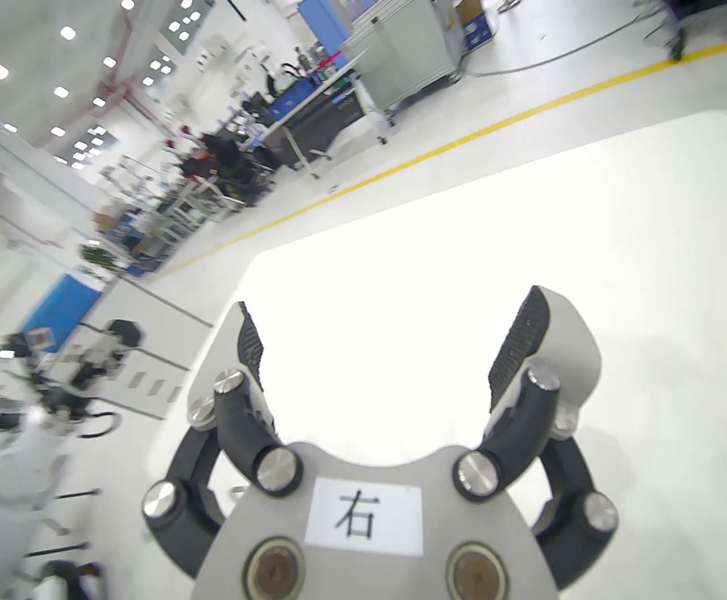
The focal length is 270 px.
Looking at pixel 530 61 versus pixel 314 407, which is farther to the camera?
pixel 530 61

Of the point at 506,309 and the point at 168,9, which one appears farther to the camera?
the point at 168,9

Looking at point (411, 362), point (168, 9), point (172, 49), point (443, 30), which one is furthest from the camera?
point (172, 49)

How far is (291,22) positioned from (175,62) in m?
2.464

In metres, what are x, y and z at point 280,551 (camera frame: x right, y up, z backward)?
(-0.016, -0.049, -0.046)

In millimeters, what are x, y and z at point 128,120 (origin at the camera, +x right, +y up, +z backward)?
(-5165, 3529, -5345)

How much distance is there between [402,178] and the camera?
211.2 cm

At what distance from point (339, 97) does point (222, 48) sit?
151.72 inches

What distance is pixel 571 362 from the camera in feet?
0.247

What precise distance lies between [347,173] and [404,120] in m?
0.796

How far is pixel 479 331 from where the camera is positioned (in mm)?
291

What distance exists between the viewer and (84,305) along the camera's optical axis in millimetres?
1598

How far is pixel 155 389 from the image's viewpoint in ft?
6.185

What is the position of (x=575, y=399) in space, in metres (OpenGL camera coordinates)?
(0.059, -0.033, -0.074)

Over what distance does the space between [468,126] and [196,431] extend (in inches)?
94.53

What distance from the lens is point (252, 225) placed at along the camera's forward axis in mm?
3994

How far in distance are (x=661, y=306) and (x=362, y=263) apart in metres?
0.378

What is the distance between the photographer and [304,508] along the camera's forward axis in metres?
0.052

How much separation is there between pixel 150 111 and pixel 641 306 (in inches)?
317.29

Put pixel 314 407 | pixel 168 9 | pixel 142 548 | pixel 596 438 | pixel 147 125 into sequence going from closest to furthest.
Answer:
pixel 596 438
pixel 314 407
pixel 142 548
pixel 168 9
pixel 147 125

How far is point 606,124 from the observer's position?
123.7 centimetres

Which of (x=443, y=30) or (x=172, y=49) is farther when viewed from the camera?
(x=172, y=49)

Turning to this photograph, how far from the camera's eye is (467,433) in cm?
24.4
